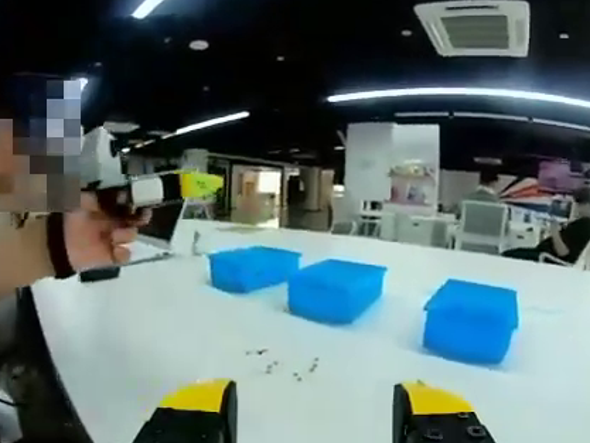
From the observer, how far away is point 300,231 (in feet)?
4.54

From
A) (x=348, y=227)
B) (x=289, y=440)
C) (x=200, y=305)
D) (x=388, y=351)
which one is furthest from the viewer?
(x=348, y=227)

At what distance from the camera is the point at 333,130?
4.19 m

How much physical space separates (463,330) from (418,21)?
2.59 meters

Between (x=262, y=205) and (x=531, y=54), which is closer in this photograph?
(x=531, y=54)

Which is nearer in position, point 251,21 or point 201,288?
point 201,288

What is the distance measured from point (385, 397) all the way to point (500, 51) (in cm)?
283.2

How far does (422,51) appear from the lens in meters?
2.40

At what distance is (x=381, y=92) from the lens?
3398 millimetres

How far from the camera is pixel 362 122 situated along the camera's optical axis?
419.4cm

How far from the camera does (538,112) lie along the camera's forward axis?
113.15 inches

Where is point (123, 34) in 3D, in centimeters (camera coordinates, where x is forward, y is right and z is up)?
(223.4, -174.9, 192.8)

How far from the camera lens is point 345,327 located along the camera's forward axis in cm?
39.0

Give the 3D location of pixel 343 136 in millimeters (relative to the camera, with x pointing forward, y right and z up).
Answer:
(4221, 688, 1248)

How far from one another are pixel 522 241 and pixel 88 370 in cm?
315.2

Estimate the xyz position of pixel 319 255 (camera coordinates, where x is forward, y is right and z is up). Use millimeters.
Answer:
(882, 71, -100)

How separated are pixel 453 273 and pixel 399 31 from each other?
2.42m

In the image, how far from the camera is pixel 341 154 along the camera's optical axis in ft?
13.75

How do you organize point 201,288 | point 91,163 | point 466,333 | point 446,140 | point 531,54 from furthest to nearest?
point 446,140
point 531,54
point 201,288
point 466,333
point 91,163

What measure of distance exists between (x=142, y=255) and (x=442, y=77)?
3372 millimetres

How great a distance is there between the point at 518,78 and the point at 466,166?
1808mm

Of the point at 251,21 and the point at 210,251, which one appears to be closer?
the point at 210,251

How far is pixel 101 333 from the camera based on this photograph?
311 millimetres
